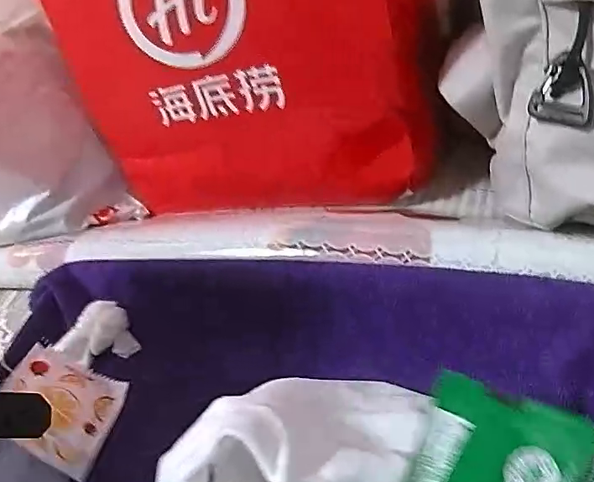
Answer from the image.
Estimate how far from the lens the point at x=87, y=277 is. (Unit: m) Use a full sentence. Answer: The camera is separated from the point at x=87, y=277 by 0.309 m.
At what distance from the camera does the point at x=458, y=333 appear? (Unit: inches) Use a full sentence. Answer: From the lens, the point at x=458, y=333 is about 8.2 in away.
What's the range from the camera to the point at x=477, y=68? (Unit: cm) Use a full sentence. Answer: In this image, the depth of the point at x=477, y=68 is roughly 26.2 cm.
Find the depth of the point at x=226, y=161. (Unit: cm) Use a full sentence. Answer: The distance from the camera to the point at x=226, y=161 is 34.0 cm.
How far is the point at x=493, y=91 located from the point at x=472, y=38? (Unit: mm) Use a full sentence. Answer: distance from the point at x=493, y=91 to the point at x=472, y=38 is roughly 40 mm
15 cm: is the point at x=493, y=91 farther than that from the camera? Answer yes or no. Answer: Yes
